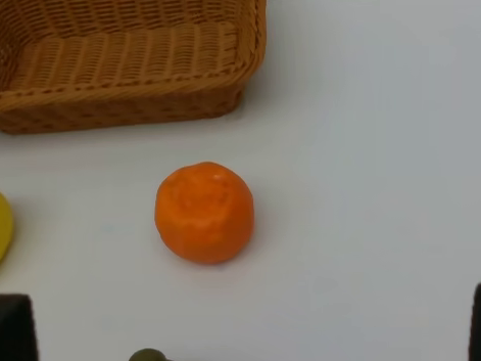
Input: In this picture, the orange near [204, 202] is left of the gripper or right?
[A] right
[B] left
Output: [B] left
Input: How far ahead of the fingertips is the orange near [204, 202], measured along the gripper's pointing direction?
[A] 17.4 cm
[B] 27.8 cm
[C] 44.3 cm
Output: [B] 27.8 cm
